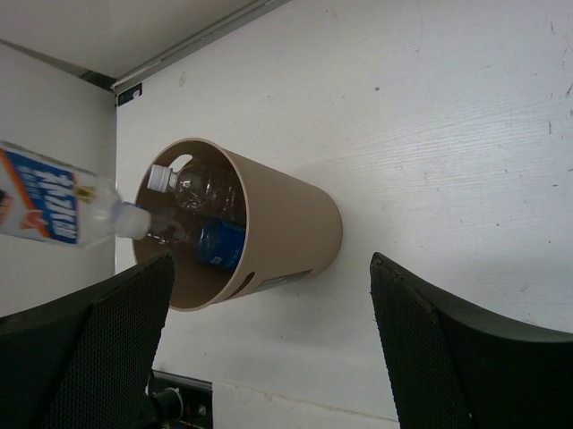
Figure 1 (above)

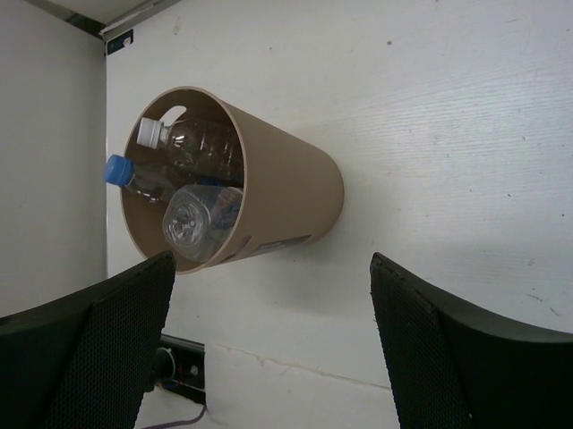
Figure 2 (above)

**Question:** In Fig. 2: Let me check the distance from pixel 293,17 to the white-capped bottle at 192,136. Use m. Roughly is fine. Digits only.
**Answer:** 0.32

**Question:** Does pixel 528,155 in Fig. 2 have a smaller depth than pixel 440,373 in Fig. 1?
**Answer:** no

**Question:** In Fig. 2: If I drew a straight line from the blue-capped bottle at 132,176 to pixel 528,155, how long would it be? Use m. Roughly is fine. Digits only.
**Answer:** 0.45

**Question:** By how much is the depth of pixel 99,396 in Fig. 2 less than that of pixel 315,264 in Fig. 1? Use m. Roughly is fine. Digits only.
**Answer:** 0.41

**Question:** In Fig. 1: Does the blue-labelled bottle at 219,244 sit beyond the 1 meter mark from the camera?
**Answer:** no

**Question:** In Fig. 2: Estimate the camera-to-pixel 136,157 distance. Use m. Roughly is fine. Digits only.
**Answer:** 0.41

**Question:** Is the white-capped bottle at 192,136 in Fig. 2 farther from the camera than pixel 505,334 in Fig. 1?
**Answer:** yes

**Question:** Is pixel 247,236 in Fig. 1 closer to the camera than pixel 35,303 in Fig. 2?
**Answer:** yes

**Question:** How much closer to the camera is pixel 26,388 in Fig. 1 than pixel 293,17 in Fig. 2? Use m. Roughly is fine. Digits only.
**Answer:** 0.50

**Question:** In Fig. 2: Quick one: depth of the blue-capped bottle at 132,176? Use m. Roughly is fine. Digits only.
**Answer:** 0.39

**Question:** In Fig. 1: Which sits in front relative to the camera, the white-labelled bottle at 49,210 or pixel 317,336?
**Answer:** white-labelled bottle at 49,210

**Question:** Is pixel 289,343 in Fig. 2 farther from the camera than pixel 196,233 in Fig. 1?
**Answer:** yes

